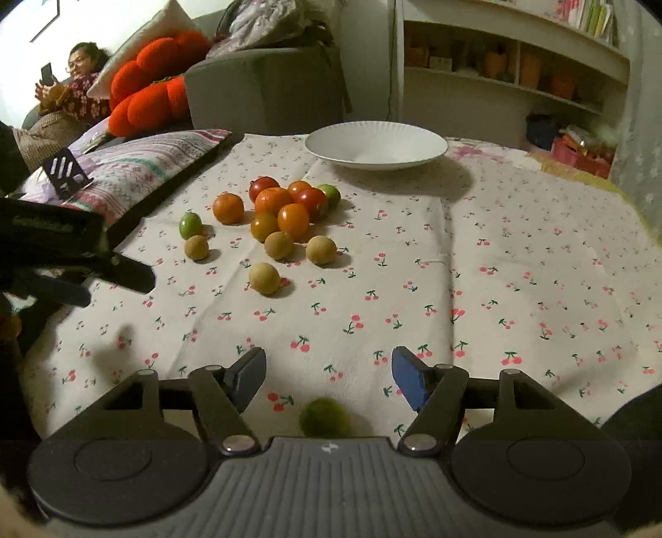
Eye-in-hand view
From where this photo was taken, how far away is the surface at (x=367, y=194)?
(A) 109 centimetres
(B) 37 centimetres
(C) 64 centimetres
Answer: B
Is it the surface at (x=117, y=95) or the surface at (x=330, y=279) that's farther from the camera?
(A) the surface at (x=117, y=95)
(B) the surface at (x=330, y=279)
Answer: A
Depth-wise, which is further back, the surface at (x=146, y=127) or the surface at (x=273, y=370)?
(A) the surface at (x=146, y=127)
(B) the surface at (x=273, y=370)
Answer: A
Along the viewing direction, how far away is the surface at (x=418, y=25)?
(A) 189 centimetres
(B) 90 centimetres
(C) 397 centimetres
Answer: B
